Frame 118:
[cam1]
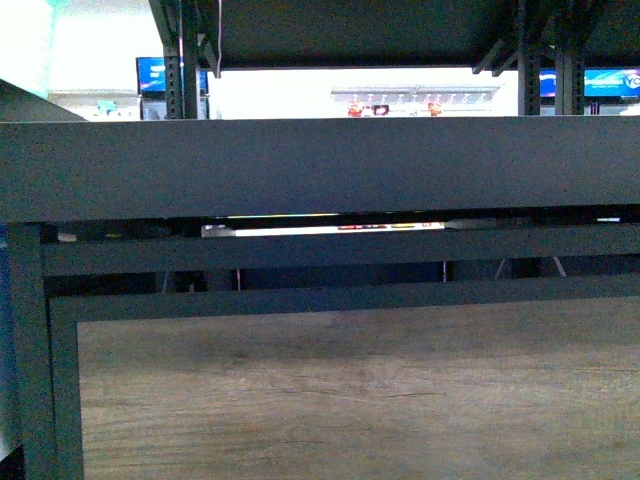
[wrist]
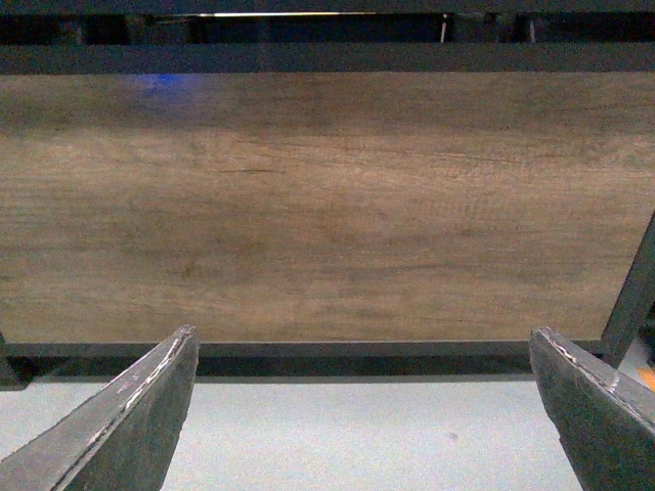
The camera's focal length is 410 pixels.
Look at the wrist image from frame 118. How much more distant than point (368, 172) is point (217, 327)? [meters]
0.133 m
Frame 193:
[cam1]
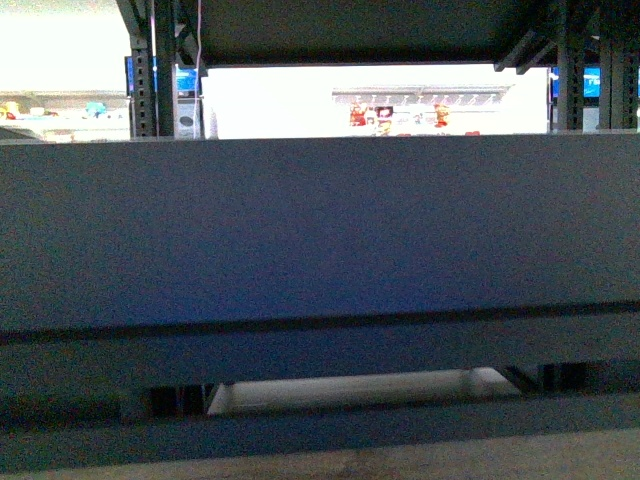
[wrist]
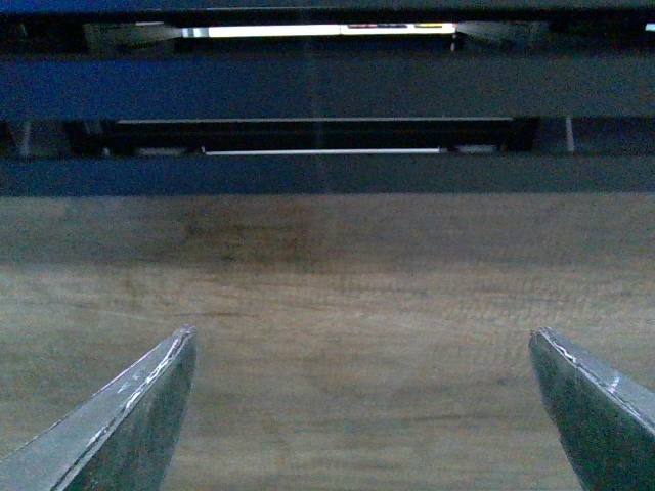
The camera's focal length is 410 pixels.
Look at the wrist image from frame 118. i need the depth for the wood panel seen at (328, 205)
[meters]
0.508 m
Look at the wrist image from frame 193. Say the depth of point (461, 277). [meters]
0.271 m
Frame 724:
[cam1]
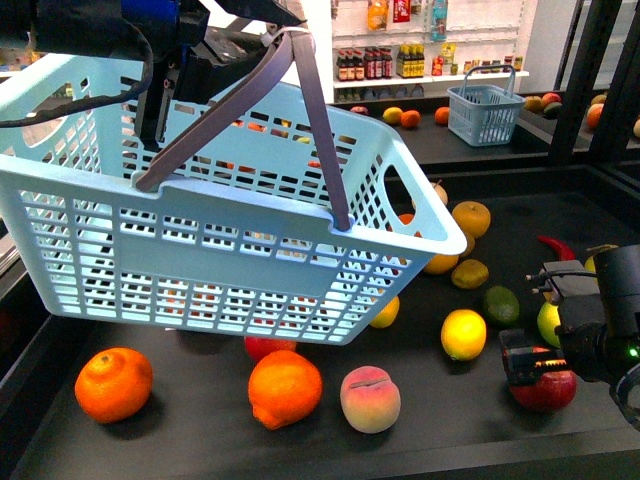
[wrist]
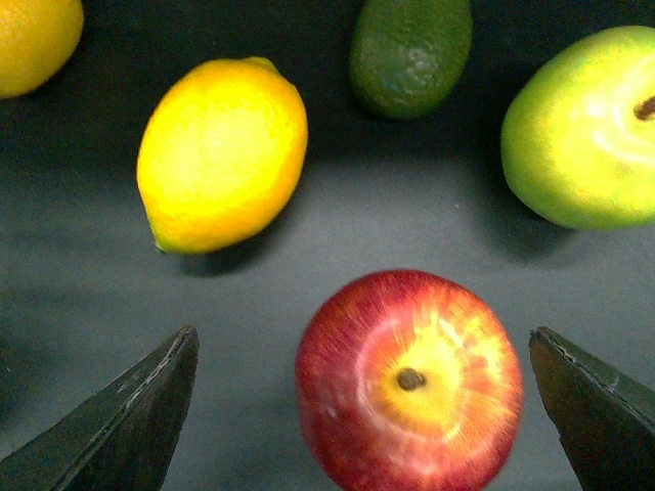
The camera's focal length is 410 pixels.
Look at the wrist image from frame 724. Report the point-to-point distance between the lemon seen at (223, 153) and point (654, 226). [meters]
0.215 m
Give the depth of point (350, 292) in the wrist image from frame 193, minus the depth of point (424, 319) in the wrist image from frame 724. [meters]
0.151 m
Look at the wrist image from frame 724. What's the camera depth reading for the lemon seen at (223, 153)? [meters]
0.152 m
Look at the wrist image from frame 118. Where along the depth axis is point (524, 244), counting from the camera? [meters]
0.538 m
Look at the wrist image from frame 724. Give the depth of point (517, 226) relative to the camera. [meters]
0.205 m
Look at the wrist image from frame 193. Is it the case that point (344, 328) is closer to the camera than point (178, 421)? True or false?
false
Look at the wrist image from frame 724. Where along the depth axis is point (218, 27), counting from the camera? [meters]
0.234 m
